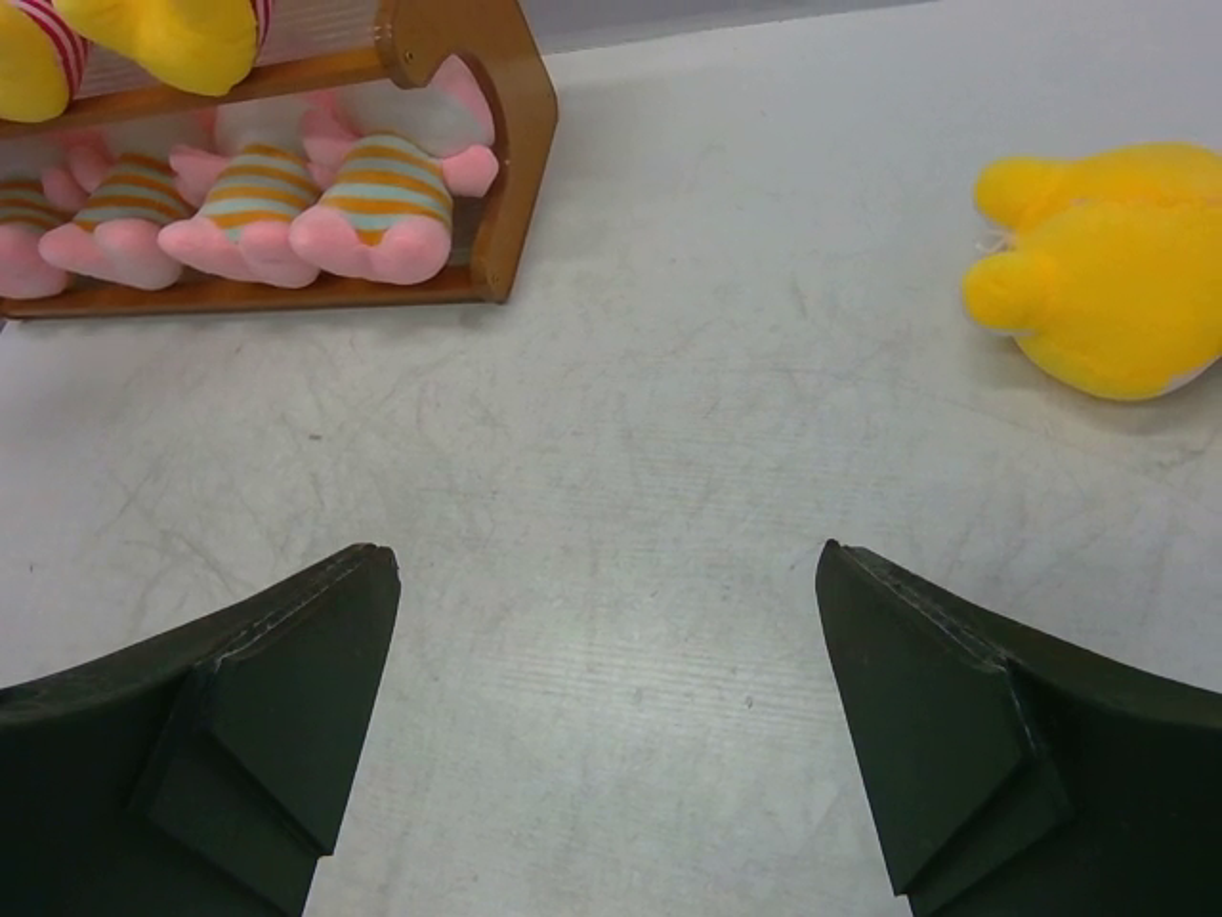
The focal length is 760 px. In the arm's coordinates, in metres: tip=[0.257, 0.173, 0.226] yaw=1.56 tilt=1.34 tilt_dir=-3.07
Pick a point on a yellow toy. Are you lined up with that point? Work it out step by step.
Yellow toy: pixel (1104, 281)
Where the gripper would land if it went straight down: (759, 705)
Gap right in the picture ≈ 0.167 m
Gap up in the picture ≈ 0.155 m
Picture right, in the arm's axes = (cos(yaw), sin(yaw)) = (cos(1.56), sin(1.56)) = (0.011, 1.000)
Picture up, in the arm's axes = (-sin(yaw), cos(yaw)) = (-1.000, 0.011)
Move = gap right × picture right + gap up × picture up = 0.167 × (0.011, 1.000) + 0.155 × (-1.000, 0.011) = (-0.153, 0.169) m
Goal = tip + move = (0.257, 0.173) + (-0.153, 0.169) = (0.104, 0.342) m
Distance to move = √((-0.153)² + 0.169²) = 0.228 m
Lined up (within 0.02 m)? 0.228 ≥ 0.02, so no
